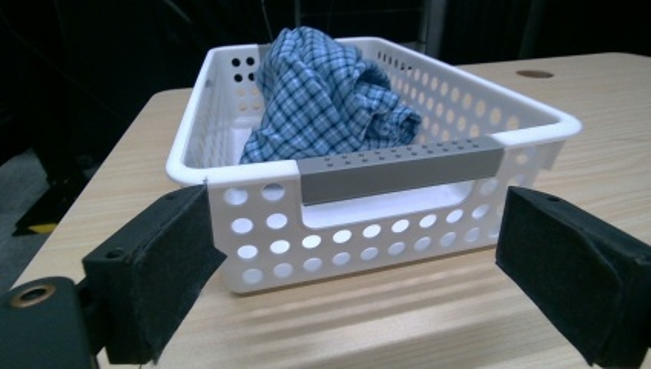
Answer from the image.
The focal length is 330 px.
Q1. Check whether the basket at column 261, row 237 lies at a greater depth than the cloth at column 330, row 99.
A1. nope

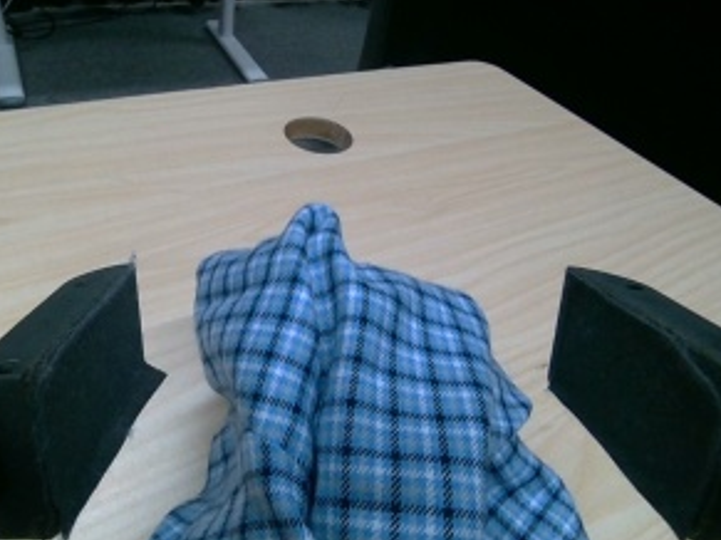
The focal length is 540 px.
Q2. Check whether the cloth at column 370, row 419 lies at a greater depth than the point at column 13, row 147.
A2. nope

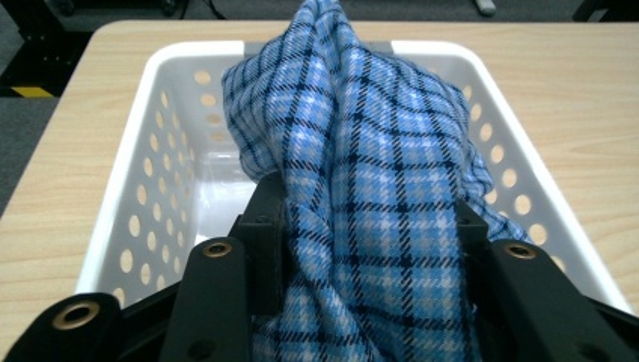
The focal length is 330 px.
Q3. Check whether the white perforated basket at column 143, row 202 lies at a greater depth than the bunched blue plaid cloth at column 376, row 174.
A3. yep

